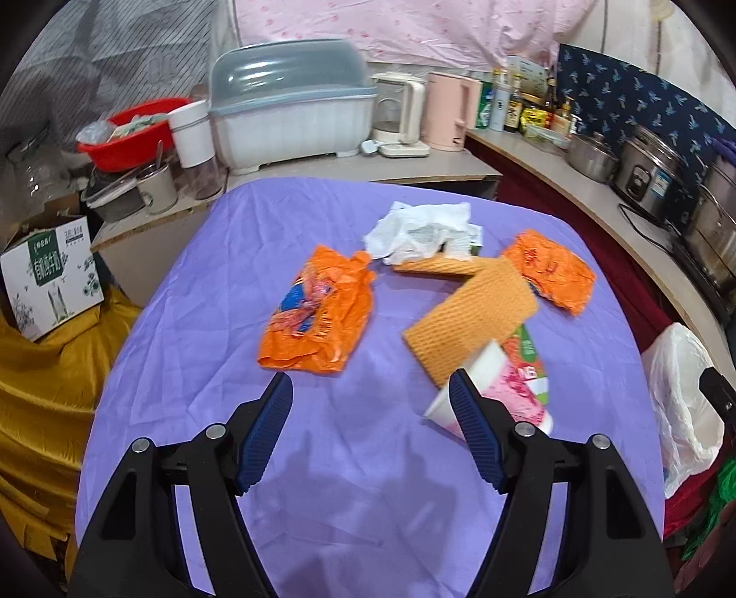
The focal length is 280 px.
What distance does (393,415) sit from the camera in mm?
219

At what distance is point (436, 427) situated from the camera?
0.212m

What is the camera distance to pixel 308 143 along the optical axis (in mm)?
573

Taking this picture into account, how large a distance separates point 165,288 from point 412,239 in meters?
0.310

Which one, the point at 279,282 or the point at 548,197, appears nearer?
the point at 279,282

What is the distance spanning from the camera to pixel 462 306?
0.259 meters

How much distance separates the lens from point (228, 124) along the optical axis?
0.454 meters

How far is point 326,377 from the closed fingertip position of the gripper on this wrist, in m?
0.118

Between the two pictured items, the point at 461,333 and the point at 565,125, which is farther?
the point at 565,125

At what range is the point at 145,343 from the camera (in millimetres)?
239

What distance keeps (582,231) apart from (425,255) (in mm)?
552

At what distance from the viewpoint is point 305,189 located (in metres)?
0.446

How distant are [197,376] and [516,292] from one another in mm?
313

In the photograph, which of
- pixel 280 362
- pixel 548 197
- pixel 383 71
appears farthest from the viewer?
pixel 383 71

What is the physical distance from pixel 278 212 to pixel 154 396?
0.307 metres

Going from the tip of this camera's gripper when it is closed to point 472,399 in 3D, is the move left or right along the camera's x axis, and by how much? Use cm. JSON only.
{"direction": "right", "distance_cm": 3.6}

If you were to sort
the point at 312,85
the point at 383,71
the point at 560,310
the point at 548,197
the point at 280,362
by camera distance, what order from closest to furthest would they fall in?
the point at 280,362
the point at 560,310
the point at 312,85
the point at 548,197
the point at 383,71

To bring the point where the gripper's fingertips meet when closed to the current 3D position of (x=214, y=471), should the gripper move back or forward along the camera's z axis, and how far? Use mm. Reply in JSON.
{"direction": "back", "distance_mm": 76}

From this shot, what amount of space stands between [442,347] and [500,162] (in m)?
0.709

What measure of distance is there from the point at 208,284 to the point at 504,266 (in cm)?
32.8

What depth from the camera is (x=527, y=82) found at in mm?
779

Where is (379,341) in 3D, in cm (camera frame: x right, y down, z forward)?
(1.0, 4.0, 26.7)

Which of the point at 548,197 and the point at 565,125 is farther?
the point at 565,125

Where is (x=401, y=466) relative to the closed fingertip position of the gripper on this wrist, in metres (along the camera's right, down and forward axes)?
(0.025, 0.095, 0.059)

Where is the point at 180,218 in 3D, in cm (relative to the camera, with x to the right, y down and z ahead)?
(-39.7, -16.8, 48.1)

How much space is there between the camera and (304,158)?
63.3 cm

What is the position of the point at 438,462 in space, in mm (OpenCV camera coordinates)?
(54, 129, 192)
